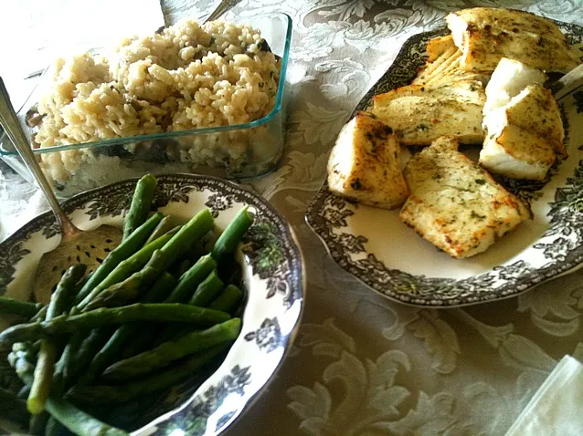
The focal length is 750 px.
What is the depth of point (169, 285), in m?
0.511
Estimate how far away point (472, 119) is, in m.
0.601
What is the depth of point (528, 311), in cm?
49.6
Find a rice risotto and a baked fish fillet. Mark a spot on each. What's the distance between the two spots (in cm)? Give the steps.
Rice risotto: at (157, 89), depth ≈ 62.2 cm
Baked fish fillet: at (457, 201), depth ≈ 54.2 cm
Offset across the image ≈ 25.0 cm
Depth offset = 62.2 − 54.2 = 8.0 cm
Distance = √(offset across the image² + depth offset²) = √(25.0² + 8.0²) = 26.2 cm
